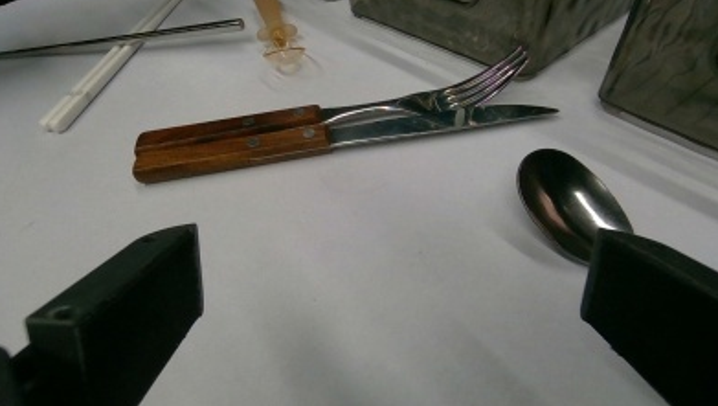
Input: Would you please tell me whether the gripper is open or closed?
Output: Open
Input: How far into the scene is the spot at <65, 226>, counting from the camera (mm)?
Output: 184 mm
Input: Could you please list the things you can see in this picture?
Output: Knife, fork, spoon, white sticks, thin metal rod, amber plastic item, dark translucent containers, gripper jaws
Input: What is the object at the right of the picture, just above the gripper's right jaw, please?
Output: A metal spoon
